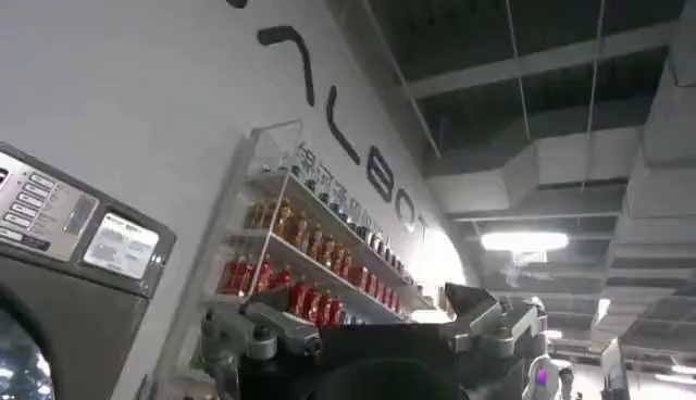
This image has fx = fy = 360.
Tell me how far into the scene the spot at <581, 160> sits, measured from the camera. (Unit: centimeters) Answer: 445.3 centimeters
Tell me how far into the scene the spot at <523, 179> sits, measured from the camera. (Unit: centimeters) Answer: 476.9 centimeters
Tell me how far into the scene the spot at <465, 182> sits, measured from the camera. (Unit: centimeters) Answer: 473.8 centimeters
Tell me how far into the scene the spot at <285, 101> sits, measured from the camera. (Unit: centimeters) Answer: 239.0 centimeters
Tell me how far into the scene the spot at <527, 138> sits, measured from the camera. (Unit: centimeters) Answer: 443.0 centimeters
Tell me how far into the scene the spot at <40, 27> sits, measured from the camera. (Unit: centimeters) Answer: 123.7 centimeters
